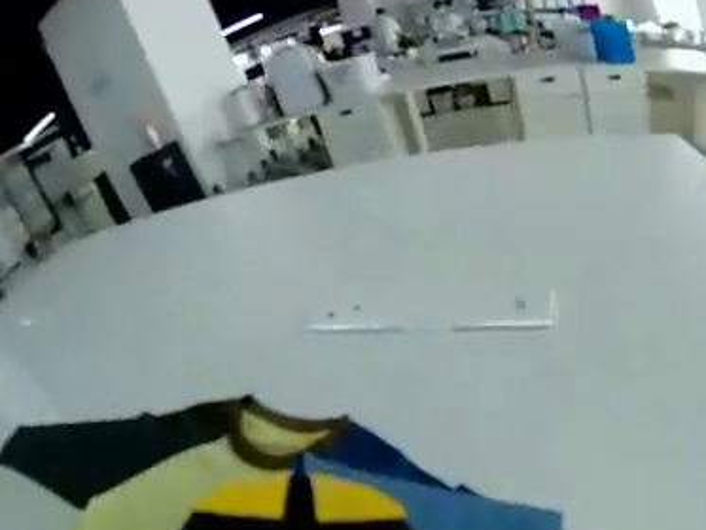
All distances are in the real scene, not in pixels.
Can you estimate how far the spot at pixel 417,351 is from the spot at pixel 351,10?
The distance from the spot at pixel 351,10 to the spot at pixel 417,351 is 716.4 centimetres.
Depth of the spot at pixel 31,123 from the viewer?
The spot at pixel 31,123 appears at a camera distance of 429.4 centimetres.
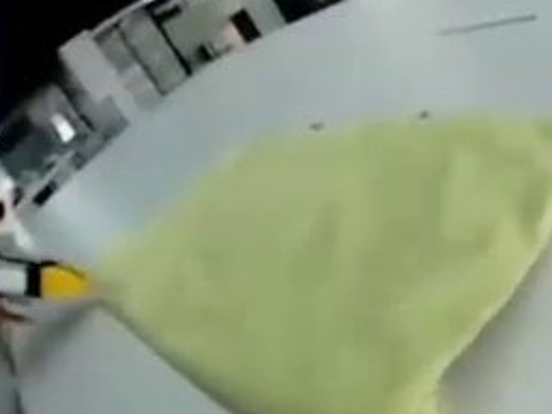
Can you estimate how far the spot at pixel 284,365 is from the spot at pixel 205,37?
The distance from the spot at pixel 205,37 to the spot at pixel 284,365 is 638.2 centimetres.
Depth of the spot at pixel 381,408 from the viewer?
The spot at pixel 381,408 appears at a camera distance of 12.9 centimetres.
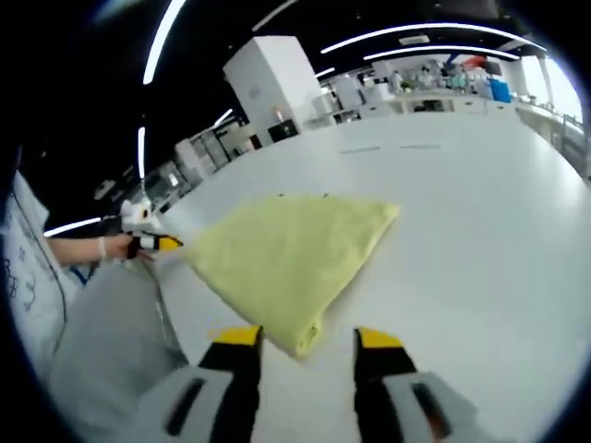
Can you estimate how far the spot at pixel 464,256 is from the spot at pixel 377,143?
The distance from the spot at pixel 377,143 to the spot at pixel 464,256 is 45.0 centimetres.
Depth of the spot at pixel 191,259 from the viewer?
The spot at pixel 191,259 appears at a camera distance of 37.0 centimetres.
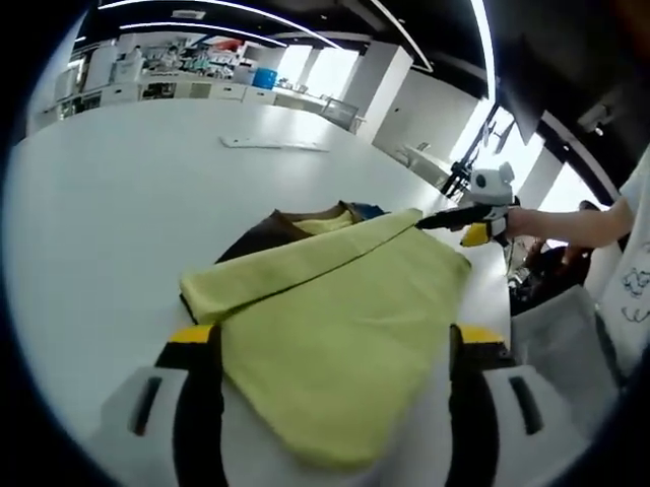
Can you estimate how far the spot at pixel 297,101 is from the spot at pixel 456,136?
The distance from the spot at pixel 456,136 to the spot at pixel 297,101 is 357.4 centimetres.
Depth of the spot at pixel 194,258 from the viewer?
The spot at pixel 194,258 appears at a camera distance of 15.2 centimetres.
